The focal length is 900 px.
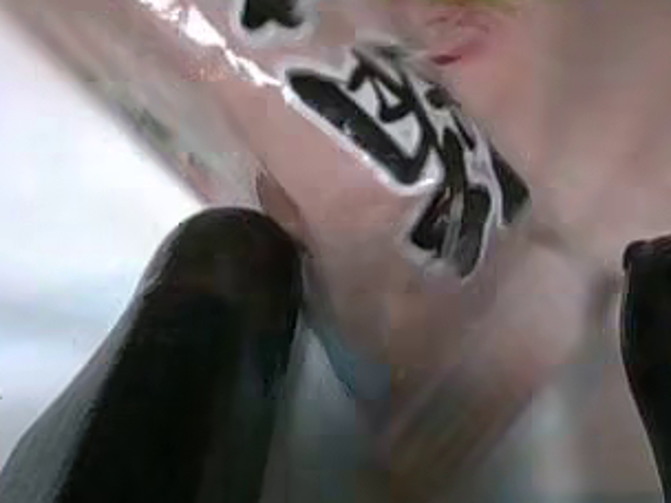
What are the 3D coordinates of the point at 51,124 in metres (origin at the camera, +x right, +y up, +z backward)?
(-0.032, 0.015, -0.103)

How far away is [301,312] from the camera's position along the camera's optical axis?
0.096 meters

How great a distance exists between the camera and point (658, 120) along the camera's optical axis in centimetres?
12.8

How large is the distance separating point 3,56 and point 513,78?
0.065 metres

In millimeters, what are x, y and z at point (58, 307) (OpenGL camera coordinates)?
(-31, -6, -105)

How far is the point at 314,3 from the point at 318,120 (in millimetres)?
14

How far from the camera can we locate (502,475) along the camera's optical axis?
104 millimetres

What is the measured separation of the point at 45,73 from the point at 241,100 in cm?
2.4

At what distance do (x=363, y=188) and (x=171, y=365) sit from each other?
36 mm

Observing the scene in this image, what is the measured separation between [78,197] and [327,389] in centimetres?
3.7

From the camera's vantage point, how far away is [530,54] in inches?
4.80

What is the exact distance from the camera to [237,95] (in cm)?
9.7

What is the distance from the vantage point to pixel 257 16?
0.096 m

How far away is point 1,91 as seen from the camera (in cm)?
10.2

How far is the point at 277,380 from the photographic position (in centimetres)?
9.3

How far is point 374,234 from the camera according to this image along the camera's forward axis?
0.100 m

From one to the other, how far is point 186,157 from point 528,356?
47 millimetres

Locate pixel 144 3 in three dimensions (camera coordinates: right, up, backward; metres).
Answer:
(-0.021, 0.027, -0.096)
